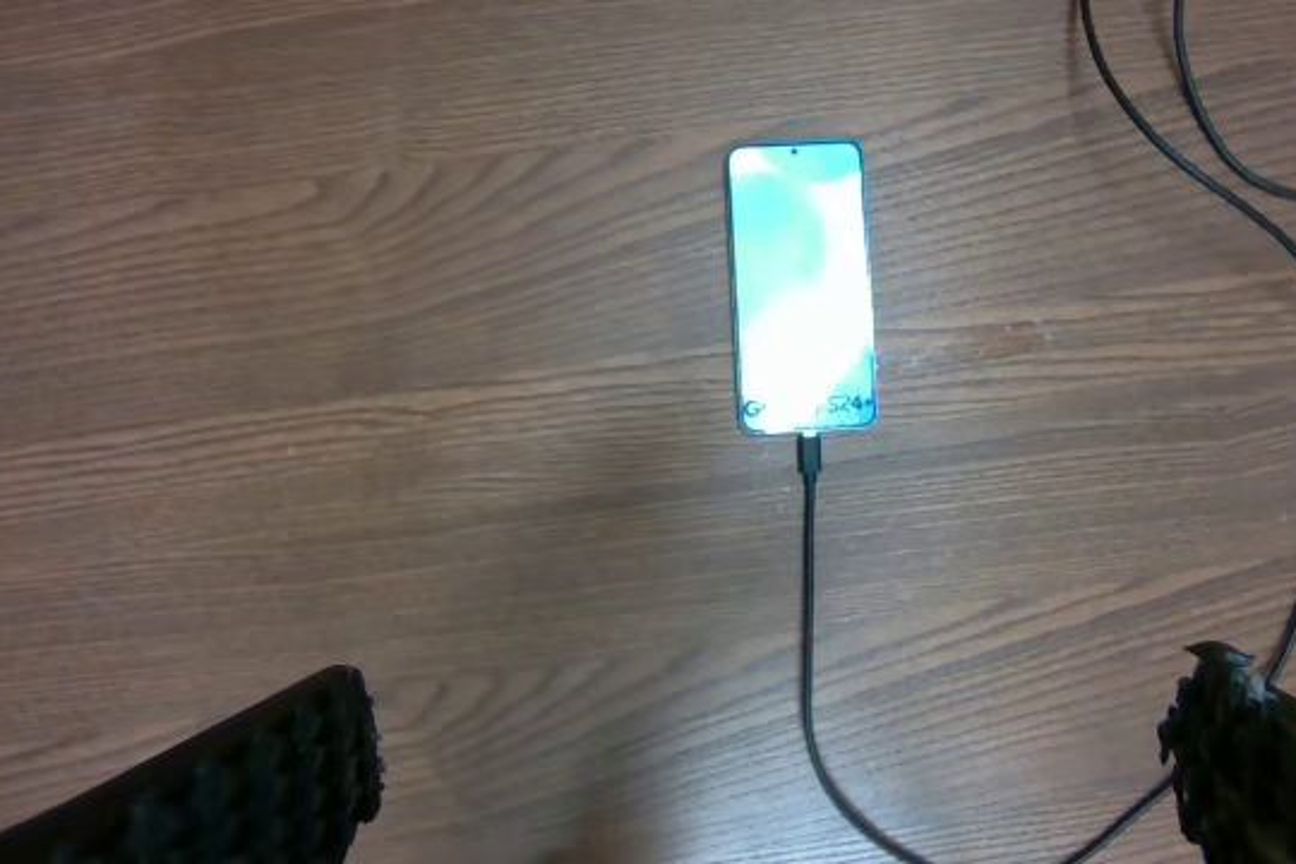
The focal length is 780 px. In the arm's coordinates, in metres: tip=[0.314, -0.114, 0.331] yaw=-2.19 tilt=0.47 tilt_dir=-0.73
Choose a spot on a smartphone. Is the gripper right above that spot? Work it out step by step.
Smartphone: pixel (805, 327)
Where the gripper would land: (713, 502)
Error right in the picture ≈ 0.048 m
Error up in the picture ≈ 0.096 m
Picture right, in the arm's axes = (cos(yaw), sin(yaw)) = (cos(-2.19), sin(-2.19)) = (-0.580, -0.814)
Picture up, in the arm's axes = (-sin(yaw), cos(yaw)) = (0.814, -0.580)
Move = error right * picture right + error up * picture up = 0.048 * (-0.580, -0.814) + 0.096 * (0.814, -0.580) = (0.050, -0.095) m
Goal = tip + move = (0.314, -0.114) + (0.050, -0.095) = (0.364, -0.209) m
Length of the move = sqrt(0.050^2 + (-0.095)^2) = 0.107 m
Lined up (within 0.02 m)? 0.107 >= 0.02, so no
